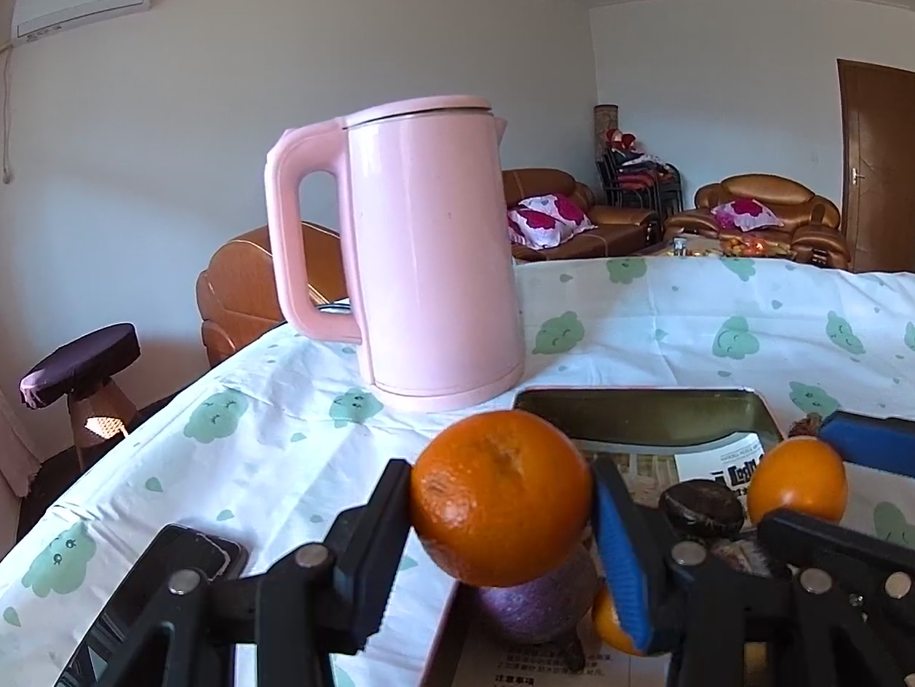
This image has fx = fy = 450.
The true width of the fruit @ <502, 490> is 4.3 cm.
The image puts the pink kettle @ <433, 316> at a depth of 31.7 cm.
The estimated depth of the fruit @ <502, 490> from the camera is 9.6 cm.
